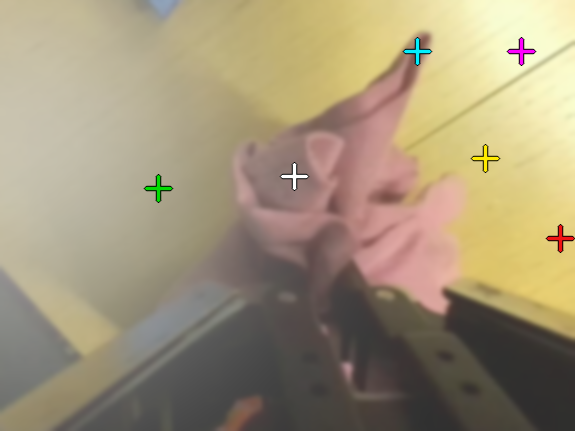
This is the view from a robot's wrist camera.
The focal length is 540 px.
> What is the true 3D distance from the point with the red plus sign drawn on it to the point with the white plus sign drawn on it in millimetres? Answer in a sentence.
distance from the point with the red plus sign drawn on it to the point with the white plus sign drawn on it is roughly 212 mm
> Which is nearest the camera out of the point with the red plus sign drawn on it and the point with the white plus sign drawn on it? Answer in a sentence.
Of the two, the point with the red plus sign drawn on it and the point with the white plus sign drawn on it, the one nearest the camera is the point with the white plus sign drawn on it.
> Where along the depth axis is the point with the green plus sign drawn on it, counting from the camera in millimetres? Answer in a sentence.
Along the camera's viewing axis, the point with the green plus sign drawn on it is 295 mm out.
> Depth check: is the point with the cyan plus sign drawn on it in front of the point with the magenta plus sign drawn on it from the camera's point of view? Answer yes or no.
Yes
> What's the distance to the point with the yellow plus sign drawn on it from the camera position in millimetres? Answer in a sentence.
The point with the yellow plus sign drawn on it has a depth from the camera of 294 mm.
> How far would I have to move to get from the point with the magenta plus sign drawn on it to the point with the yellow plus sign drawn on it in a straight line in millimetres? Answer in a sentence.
The direct distance between the point with the magenta plus sign drawn on it and the point with the yellow plus sign drawn on it works out to 53 mm.
